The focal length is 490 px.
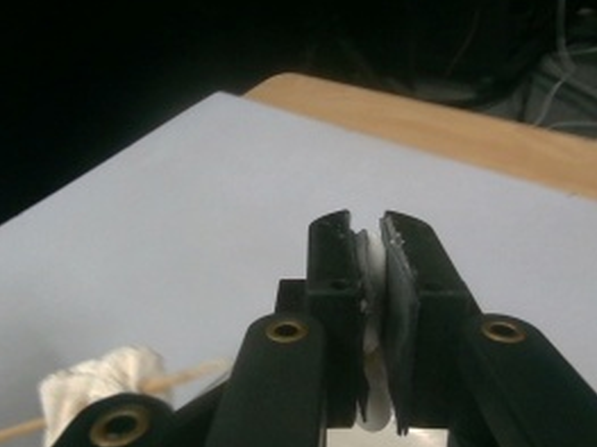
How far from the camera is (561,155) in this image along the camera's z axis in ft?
1.28

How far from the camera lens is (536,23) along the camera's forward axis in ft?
4.96

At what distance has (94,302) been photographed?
357 millimetres

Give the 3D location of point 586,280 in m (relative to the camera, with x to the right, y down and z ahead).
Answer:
(0.166, 0.033, 0.276)

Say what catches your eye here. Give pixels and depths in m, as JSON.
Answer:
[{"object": "skewer", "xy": [189, 377], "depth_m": 0.287}]

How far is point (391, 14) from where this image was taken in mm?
1377

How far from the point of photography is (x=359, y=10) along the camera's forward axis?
4.555 ft

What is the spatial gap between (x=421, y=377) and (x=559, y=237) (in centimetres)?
26.8

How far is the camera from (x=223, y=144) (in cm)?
48.2

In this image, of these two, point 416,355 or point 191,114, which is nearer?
point 416,355

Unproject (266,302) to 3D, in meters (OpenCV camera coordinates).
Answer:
(-0.020, 0.051, 0.319)

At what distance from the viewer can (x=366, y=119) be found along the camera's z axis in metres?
0.49

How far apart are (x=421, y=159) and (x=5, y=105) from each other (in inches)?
30.23

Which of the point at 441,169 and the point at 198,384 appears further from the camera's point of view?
the point at 441,169

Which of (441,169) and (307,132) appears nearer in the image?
(441,169)

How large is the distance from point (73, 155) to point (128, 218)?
0.61 metres

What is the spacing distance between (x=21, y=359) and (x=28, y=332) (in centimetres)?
2.4

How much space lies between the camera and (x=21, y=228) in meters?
0.45
